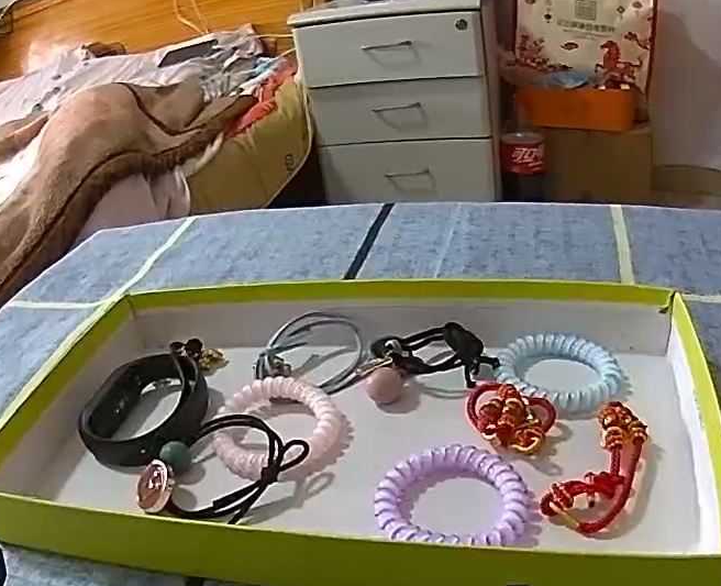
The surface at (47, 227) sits 78 cm from the camera.
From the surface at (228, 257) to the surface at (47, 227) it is 45 cm.
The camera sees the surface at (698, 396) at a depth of 23 cm.
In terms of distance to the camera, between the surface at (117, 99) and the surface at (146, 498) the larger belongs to the surface at (117, 99).
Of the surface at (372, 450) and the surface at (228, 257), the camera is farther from the surface at (228, 257).
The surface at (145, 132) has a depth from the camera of 113 cm.
